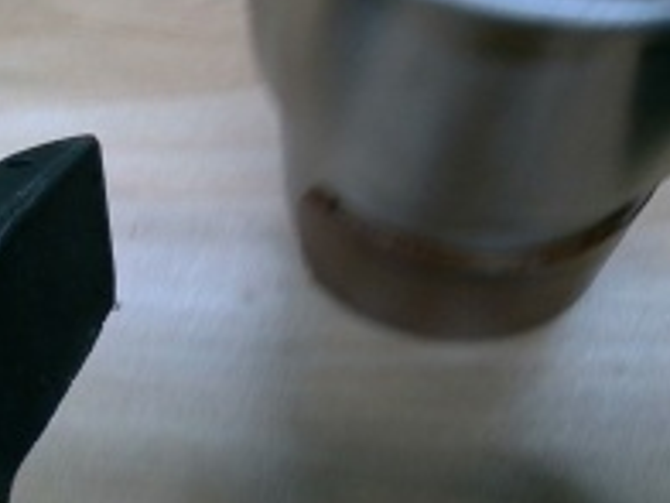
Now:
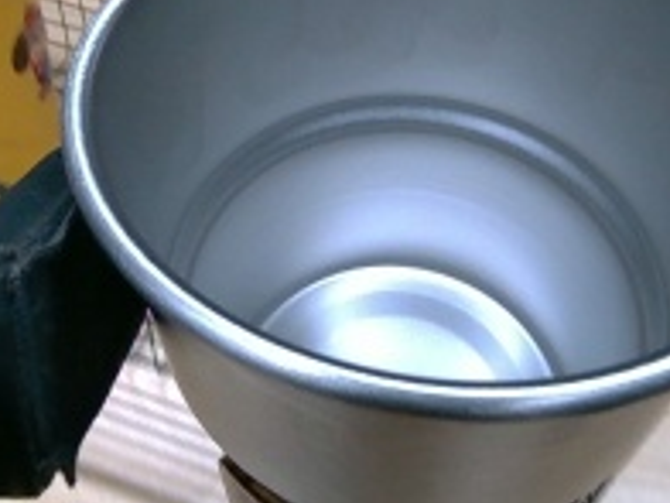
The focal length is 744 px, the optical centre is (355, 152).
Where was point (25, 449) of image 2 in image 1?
on the gripper
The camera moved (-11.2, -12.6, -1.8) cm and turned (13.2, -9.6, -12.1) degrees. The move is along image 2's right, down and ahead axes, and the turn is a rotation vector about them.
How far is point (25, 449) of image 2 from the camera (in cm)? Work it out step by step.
In image 1: it moves with the camera, so can't triangulate
Depth by eye ~ 7.0 cm
